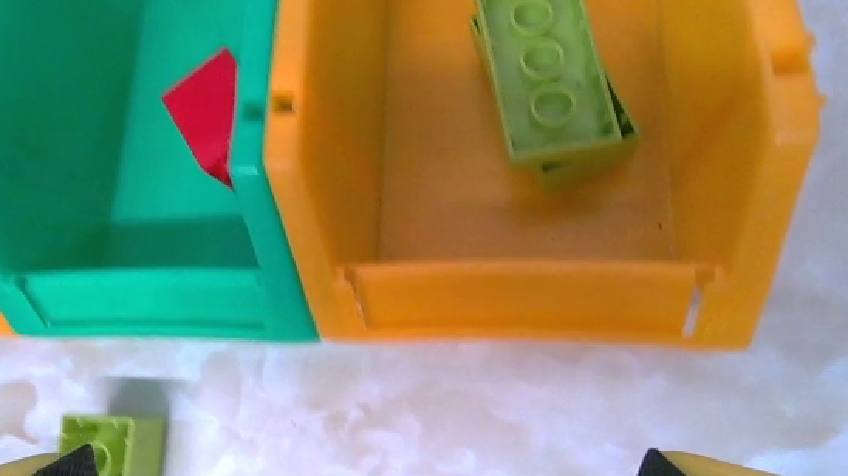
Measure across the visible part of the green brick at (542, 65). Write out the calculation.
Real size ≈ 3.1 cm
Edge pixels: (493, 79), (596, 52)
Apparent size = √((596 − 493)² + (79 − 52)²) = 106 px
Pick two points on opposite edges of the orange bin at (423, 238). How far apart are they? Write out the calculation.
Real size ≈ 12.2 cm
Edge pixels: (273, 112), (817, 112)
Apparent size = 817 − 273 = 544 px
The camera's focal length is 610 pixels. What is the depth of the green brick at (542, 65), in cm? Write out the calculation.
Distance = focal length × real size ÷ apparent size = 610 × 3.1 ÷ 106 = 17.8 cm
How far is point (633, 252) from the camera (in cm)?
19.7
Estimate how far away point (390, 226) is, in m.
0.223
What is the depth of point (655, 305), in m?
0.158
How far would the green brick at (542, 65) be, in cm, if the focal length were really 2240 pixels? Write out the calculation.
Distance = focal length × real size ÷ apparent size = 2240 × 3.1 ÷ 106 = 65.5 cm
